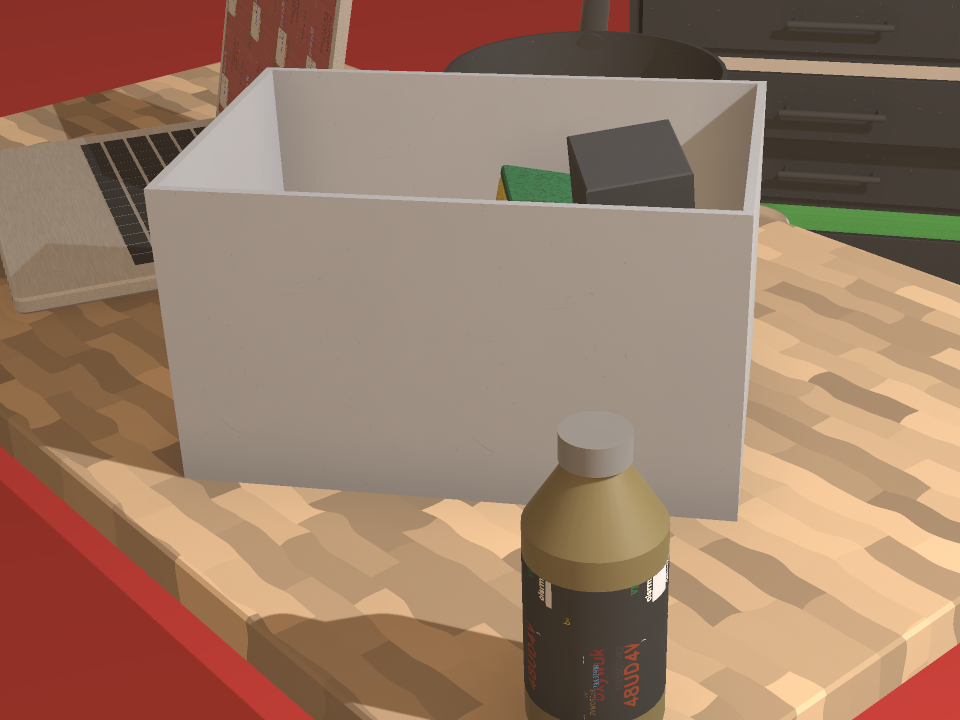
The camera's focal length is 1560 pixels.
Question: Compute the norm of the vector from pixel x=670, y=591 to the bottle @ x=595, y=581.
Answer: Approx. 14.9 centimetres

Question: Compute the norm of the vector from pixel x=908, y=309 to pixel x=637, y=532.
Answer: Approx. 46.4 centimetres

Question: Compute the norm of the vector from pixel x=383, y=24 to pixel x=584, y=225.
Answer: Approx. 386.1 centimetres

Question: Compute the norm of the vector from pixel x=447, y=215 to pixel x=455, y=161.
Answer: Approx. 20.4 centimetres

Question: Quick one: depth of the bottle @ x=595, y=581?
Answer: Approx. 61.3 centimetres

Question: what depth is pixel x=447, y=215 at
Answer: Approx. 75.4 centimetres

